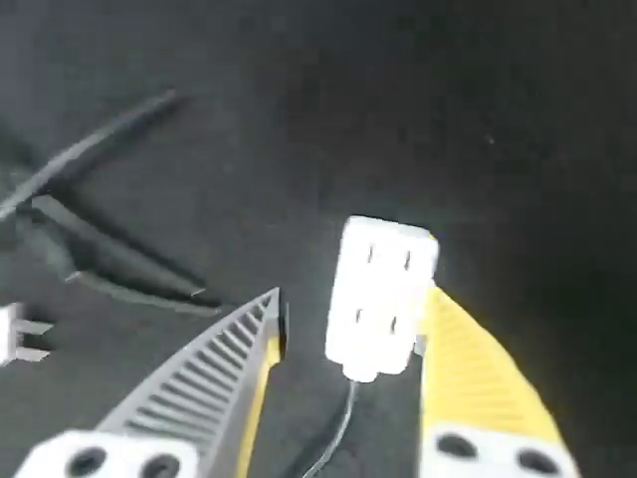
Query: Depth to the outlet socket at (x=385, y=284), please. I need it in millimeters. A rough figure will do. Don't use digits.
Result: One hundred twenty-seven millimetres.
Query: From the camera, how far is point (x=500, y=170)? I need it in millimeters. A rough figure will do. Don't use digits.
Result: One hundred fifty-seven millimetres.
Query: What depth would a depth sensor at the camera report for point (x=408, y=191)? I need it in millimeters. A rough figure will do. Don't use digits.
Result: One hundred sixty-three millimetres.
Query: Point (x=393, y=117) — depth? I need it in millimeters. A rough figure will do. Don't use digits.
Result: One hundred fifty-nine millimetres.
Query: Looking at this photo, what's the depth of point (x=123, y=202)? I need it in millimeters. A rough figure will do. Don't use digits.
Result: One hundred eighty-one millimetres.
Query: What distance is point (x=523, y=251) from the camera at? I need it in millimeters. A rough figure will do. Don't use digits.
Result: One hundred sixty millimetres.
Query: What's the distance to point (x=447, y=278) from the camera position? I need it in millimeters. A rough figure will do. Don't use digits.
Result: One hundred sixty-six millimetres.
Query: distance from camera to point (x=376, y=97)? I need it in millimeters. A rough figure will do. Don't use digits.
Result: One hundred fifty-eight millimetres.
